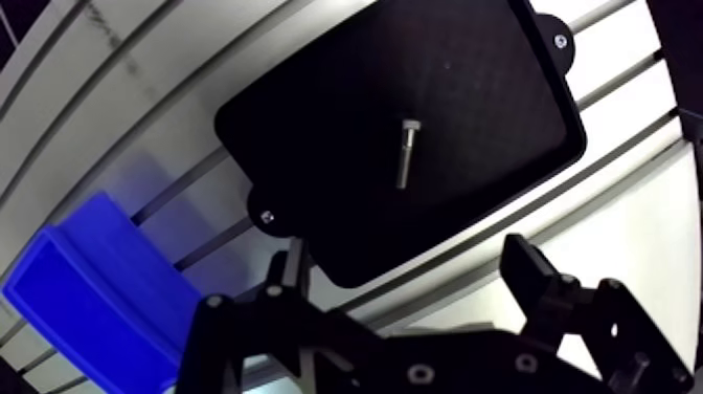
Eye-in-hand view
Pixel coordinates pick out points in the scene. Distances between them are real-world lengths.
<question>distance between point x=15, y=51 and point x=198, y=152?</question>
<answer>Around 0.182 m.</answer>
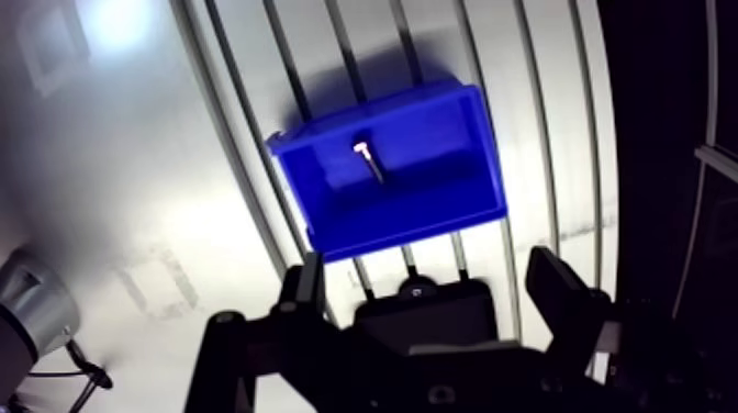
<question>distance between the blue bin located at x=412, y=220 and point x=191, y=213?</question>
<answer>Around 0.219 m.</answer>
